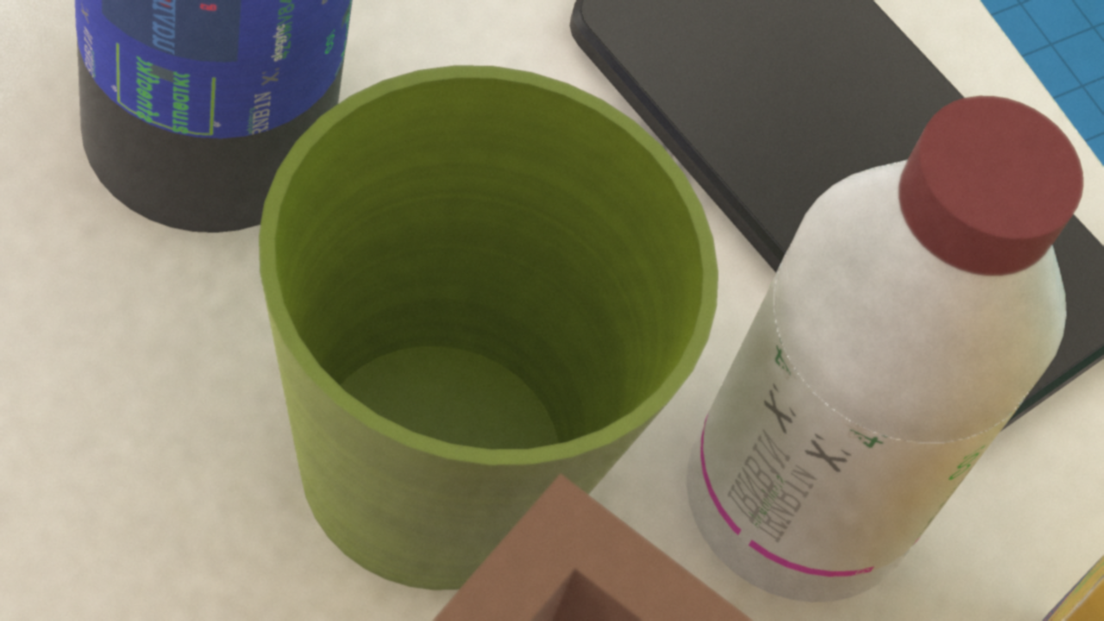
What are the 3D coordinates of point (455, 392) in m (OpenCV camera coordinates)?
(-0.022, 0.019, 0.501)

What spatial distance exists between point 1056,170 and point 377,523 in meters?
0.152

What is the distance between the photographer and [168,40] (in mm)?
452

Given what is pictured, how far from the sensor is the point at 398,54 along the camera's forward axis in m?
0.550

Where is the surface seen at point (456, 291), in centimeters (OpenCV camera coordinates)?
(-2.1, -0.4, 49.1)

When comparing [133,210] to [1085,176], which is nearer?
[133,210]

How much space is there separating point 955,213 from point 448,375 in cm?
15.5

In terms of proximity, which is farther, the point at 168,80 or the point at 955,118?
the point at 168,80

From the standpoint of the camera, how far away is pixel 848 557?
0.473 meters

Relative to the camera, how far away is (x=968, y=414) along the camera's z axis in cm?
41.5

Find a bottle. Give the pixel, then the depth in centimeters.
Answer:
(888,354), 40.8 centimeters

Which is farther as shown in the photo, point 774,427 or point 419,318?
point 419,318

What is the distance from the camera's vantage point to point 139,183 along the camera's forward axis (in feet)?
1.654

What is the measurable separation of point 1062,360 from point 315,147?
20.0 cm

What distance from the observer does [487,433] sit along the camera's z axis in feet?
1.633

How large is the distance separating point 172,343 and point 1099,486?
218 mm

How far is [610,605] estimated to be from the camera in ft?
1.178

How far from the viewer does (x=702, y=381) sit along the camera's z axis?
518 mm
